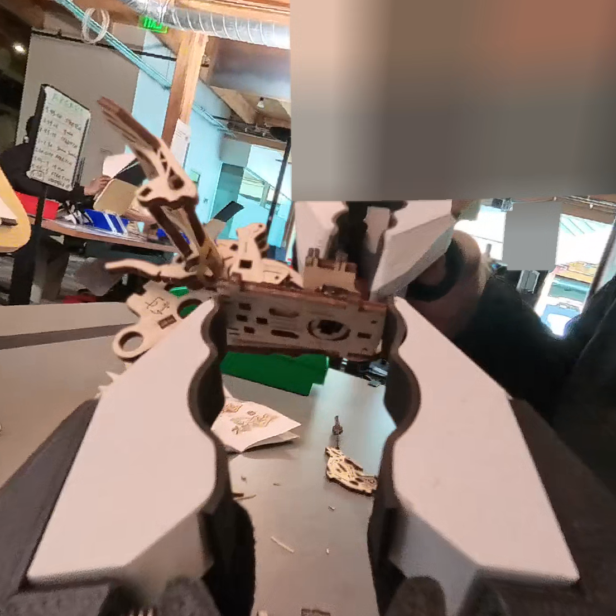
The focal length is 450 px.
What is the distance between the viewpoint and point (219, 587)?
255 mm

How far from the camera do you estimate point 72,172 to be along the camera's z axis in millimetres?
1842

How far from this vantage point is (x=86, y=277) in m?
3.23

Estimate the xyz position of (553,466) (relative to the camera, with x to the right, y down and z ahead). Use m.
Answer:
(0.042, 0.028, 0.075)

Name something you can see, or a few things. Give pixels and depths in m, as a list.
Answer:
- wooden model (304,325): 0.133 m
- counter (33,392): 0.471 m

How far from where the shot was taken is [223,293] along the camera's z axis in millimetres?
128

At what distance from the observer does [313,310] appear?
0.13 metres

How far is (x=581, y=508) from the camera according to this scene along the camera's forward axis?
0.07 meters

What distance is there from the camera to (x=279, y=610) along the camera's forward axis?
26.0 centimetres

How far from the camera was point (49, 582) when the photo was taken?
57mm

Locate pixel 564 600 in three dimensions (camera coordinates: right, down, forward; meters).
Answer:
(0.033, 0.038, 0.055)
